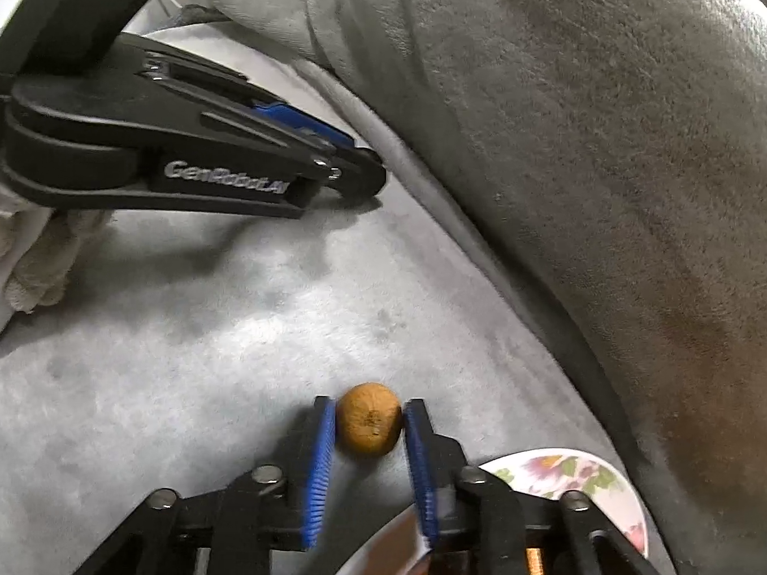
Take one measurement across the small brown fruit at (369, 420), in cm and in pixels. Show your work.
Real size ≈ 2.6 cm
Edges: (368, 383), (370, 455)
Size in pixels = √((370 - 368)² + (455 - 383)²) = 72 px
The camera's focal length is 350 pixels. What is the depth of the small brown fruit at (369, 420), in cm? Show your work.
Distance from the camera = focal length · real size / size in pixels = 350 · 2.6 / 72 = 12.6 cm
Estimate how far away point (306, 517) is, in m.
0.07
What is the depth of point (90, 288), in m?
0.12
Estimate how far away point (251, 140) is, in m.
0.07
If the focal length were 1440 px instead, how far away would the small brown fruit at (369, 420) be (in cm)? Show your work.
Distance from the camera = focal length · real size / size in pixels = 1440 · 2.6 / 72 = 52.0 cm
